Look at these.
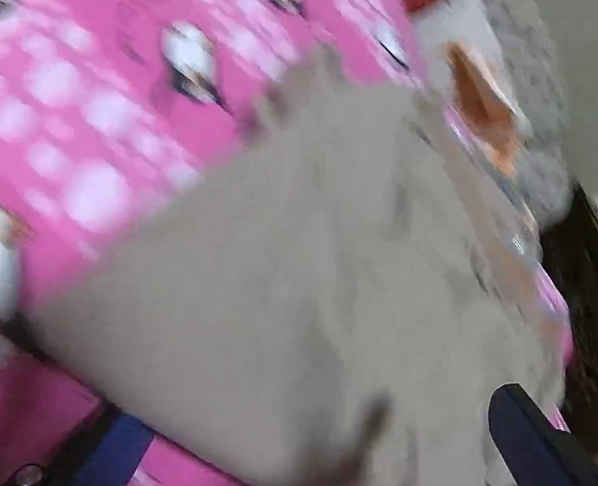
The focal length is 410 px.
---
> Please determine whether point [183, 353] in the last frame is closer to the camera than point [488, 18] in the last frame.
Yes
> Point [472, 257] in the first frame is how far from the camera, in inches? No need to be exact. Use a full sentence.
From the lens, point [472, 257] in the first frame is about 11 inches away.
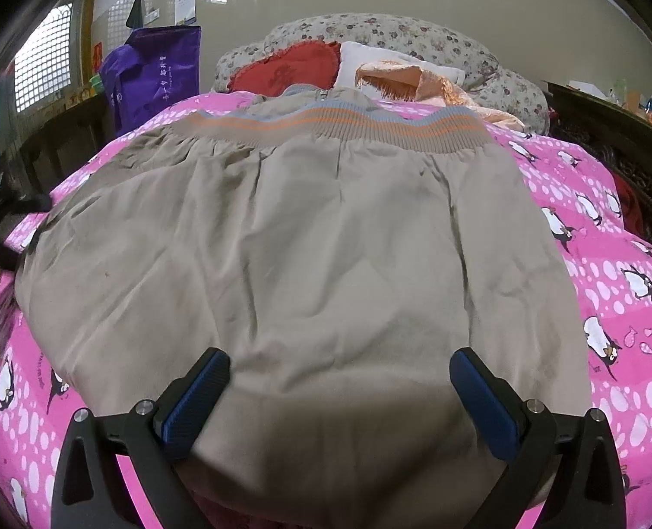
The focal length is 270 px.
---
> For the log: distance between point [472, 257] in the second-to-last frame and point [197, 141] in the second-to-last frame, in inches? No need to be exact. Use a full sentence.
Going straight from point [472, 257] in the second-to-last frame to point [197, 141] in the second-to-last frame covers 8 inches.
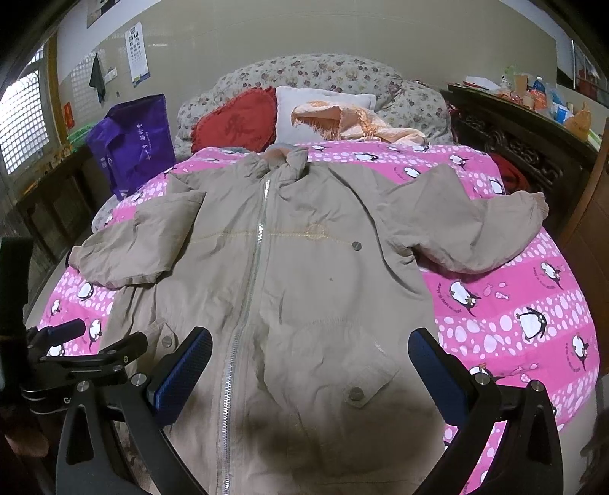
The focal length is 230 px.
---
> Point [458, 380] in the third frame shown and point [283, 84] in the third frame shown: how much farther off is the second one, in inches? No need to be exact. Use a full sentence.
Depth-wise, point [283, 84] in the third frame shown exceeds point [458, 380] in the third frame shown by 29 inches.
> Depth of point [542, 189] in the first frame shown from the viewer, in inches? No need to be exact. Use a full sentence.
The camera sees point [542, 189] in the first frame shown at a depth of 41 inches.
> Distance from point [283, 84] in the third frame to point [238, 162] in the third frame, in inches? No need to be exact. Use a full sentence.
distance from point [238, 162] in the third frame to point [283, 84] in the third frame is roughly 26 inches
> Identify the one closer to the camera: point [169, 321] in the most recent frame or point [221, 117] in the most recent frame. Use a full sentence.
The nearer to the camera, of point [169, 321] in the most recent frame and point [221, 117] in the most recent frame, is point [169, 321] in the most recent frame.
